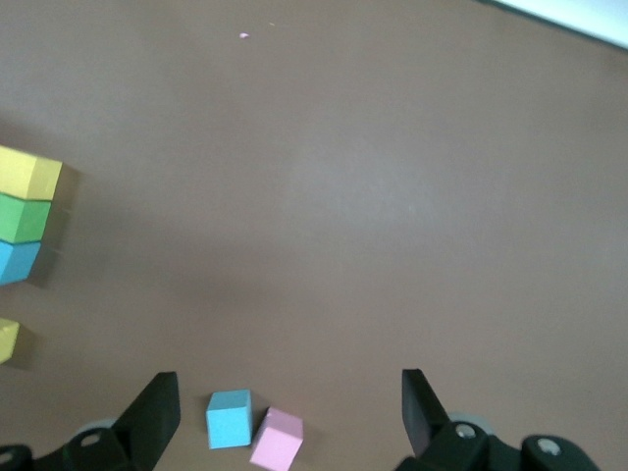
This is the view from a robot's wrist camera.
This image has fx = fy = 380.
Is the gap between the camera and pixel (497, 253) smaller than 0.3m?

no

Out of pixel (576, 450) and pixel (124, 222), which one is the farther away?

It would be pixel (124, 222).

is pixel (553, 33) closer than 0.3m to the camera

no

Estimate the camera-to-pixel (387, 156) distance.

Maybe 0.599m.

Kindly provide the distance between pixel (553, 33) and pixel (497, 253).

About 0.358m apart.

